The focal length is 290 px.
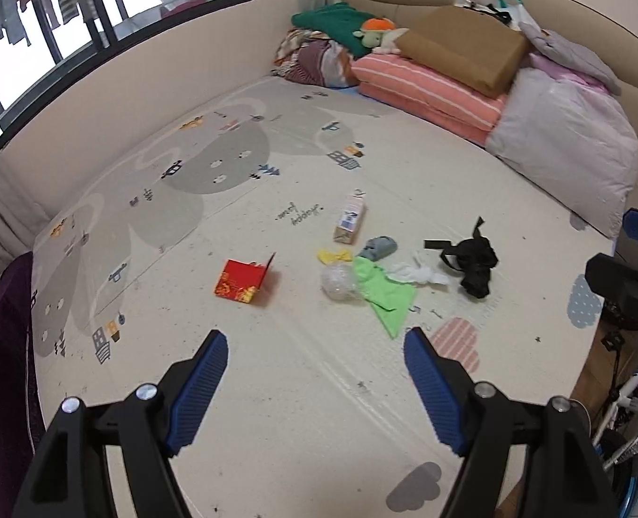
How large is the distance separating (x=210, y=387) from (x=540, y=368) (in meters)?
0.576

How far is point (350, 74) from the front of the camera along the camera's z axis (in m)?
1.050

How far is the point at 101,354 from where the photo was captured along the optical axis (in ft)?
1.694

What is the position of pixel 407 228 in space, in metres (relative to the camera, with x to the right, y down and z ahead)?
(0.197, -0.068, 0.621)

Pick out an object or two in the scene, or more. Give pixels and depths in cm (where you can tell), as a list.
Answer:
- red printed paper box (243, 281): 57.8 cm
- white tissue (419, 274): 53.2 cm
- green paper sheet (384, 295): 53.5 cm
- crumpled clear plastic wrap (338, 281)
- pale drink carton (349, 219): 58.8 cm
- cream patterned play mat (294, 424): 42.1 cm

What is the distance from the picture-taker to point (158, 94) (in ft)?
3.500

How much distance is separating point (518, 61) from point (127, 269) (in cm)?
127.8

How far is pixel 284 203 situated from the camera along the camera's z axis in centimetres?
70.3

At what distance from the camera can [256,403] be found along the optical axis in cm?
44.8

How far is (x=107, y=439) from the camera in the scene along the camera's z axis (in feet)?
0.187

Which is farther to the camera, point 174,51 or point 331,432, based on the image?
point 174,51

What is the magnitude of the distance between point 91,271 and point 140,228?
21.2cm

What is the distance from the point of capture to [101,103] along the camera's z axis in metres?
0.901

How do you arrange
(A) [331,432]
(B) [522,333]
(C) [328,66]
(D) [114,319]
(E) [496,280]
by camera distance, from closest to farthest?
(A) [331,432] → (B) [522,333] → (E) [496,280] → (D) [114,319] → (C) [328,66]

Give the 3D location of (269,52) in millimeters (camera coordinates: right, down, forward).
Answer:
(-261, -1112, 1254)

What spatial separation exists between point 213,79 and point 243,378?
4.579 feet

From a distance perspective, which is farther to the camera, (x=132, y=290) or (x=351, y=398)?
(x=132, y=290)

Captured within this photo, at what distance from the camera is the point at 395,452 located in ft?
1.226
